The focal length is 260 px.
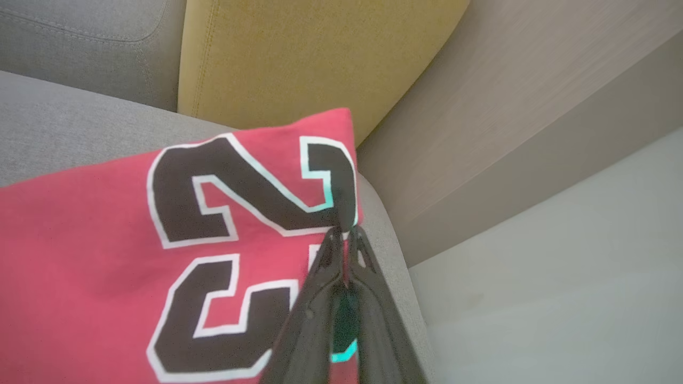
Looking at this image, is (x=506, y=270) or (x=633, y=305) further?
(x=506, y=270)

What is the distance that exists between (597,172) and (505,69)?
0.164m

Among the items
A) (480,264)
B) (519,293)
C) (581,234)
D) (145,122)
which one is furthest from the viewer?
(480,264)

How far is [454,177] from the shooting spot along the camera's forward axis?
0.372 meters

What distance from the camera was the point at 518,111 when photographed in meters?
0.304

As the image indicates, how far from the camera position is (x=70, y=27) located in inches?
11.58

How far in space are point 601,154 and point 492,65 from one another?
0.166 m

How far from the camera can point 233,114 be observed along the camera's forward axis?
14.82 inches

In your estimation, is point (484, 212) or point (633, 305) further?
point (484, 212)

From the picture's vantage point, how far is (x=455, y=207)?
389 millimetres

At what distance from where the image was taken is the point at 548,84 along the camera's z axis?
0.280 m

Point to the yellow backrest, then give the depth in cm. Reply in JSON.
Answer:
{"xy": [299, 58], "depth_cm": 32.1}

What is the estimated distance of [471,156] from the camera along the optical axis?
0.351m

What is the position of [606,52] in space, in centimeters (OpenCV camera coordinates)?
(25.7, -15.6, 23.8)

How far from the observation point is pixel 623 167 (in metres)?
0.280

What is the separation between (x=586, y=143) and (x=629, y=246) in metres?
0.120

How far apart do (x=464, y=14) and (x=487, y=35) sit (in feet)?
0.146

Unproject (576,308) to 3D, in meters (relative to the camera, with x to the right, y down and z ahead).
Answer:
(0.279, 0.114, 0.302)
